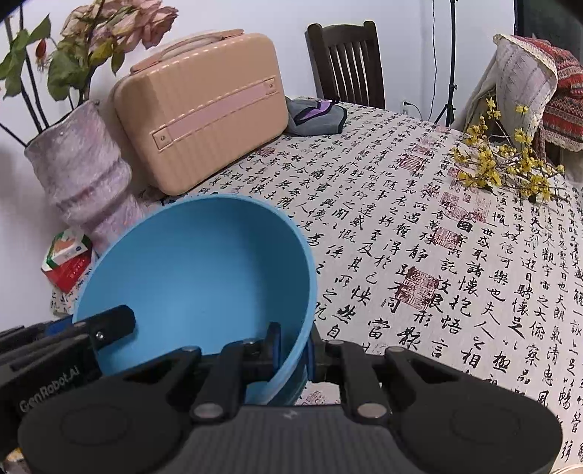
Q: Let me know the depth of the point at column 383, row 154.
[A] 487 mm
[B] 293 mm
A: [A] 487 mm
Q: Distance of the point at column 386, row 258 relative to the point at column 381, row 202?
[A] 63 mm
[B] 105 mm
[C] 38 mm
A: [B] 105 mm
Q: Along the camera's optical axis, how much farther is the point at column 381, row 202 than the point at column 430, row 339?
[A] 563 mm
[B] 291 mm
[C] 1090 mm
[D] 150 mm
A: [D] 150 mm
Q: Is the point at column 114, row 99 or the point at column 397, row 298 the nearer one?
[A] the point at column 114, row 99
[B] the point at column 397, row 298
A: [B] the point at column 397, row 298
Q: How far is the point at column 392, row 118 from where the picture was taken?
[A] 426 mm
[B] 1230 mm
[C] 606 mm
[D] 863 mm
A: [C] 606 mm
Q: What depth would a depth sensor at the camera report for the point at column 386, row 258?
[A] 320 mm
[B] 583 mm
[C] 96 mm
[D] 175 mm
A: [A] 320 mm
